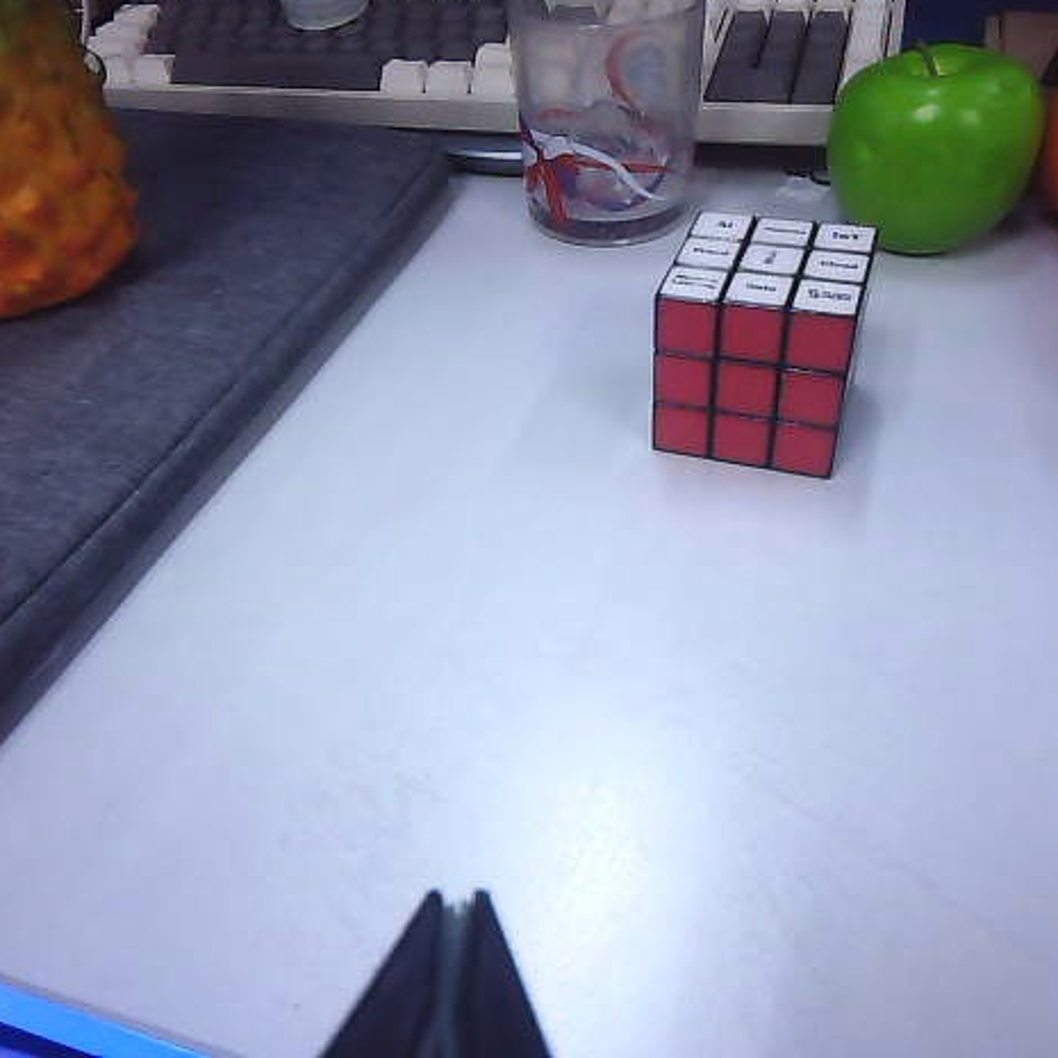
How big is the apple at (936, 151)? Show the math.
Physical size: about 7.8 cm
Edges: (936, 46), (936, 251)
Size in pixels = 251 - 46 = 205 px
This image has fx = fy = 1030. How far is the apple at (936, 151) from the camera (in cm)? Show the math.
Depth = focal length * physical size / size in pixels = 1030 * 7.8 / 205 = 39.2 cm
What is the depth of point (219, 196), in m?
0.448
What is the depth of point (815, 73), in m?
0.471
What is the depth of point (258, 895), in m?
0.221
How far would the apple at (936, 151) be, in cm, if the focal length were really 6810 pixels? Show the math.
Depth = focal length * physical size / size in pixels = 6810 * 7.8 / 205 = 259.1 cm
